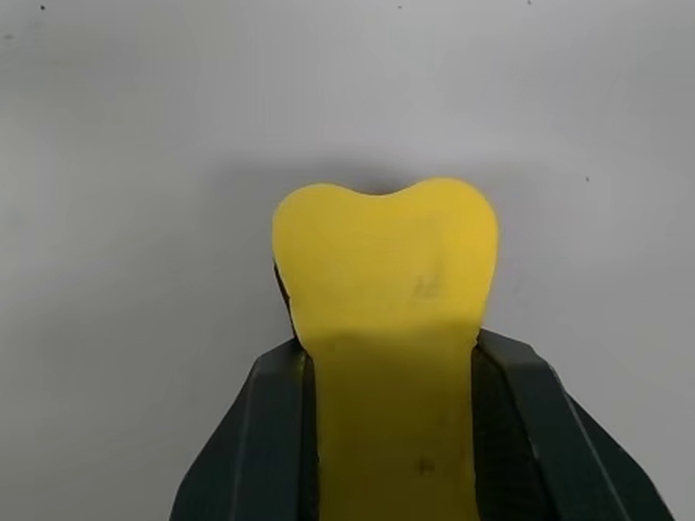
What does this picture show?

A yellow object with a wavy, two-lobed end sits between dark gripper jaws in front of a plain, light grey surface with a few small dark specks.

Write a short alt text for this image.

Yellow object with a notched end between two dark gripper jaws against a pale grey surface.

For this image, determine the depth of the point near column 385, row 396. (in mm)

86 mm

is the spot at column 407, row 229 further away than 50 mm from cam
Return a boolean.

true

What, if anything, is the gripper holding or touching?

A yellow object with a rounded, two-lobed end

